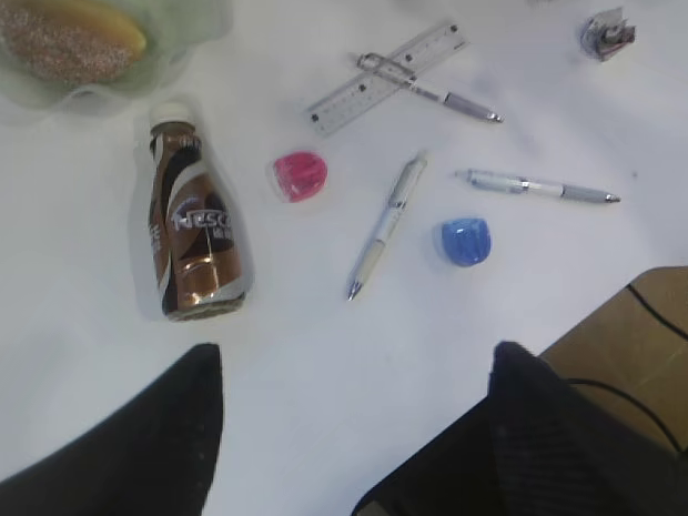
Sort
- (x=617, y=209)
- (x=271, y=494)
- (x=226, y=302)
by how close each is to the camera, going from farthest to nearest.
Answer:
(x=617, y=209), (x=271, y=494), (x=226, y=302)

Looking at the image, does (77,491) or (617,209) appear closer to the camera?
(77,491)

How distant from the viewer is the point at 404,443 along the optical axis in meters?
0.426

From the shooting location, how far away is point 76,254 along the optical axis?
0.418m

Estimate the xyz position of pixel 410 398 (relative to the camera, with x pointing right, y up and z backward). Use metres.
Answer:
(0.052, -0.110, -0.433)

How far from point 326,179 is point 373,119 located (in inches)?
2.76

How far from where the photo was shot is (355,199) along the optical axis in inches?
17.97

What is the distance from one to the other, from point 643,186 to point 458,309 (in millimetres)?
210

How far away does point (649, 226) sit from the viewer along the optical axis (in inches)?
19.24

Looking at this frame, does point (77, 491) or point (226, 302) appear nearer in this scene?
point (77, 491)

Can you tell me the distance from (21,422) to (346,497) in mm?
238

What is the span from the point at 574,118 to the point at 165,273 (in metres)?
0.381

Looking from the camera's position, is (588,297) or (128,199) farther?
(588,297)

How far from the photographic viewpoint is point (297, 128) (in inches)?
18.17

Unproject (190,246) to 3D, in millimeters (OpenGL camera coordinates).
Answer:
(-105, 8, -375)

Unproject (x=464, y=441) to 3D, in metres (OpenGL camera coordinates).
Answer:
(0.095, -0.144, -0.438)

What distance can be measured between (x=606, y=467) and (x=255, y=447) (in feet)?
1.213

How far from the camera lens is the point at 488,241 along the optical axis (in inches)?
17.59

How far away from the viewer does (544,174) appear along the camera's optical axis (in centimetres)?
48.4

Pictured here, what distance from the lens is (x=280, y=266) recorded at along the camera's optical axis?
0.438 meters

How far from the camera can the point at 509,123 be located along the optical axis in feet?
1.605

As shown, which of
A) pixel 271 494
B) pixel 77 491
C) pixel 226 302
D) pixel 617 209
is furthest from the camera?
pixel 617 209

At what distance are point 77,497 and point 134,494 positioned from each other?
0.011 meters
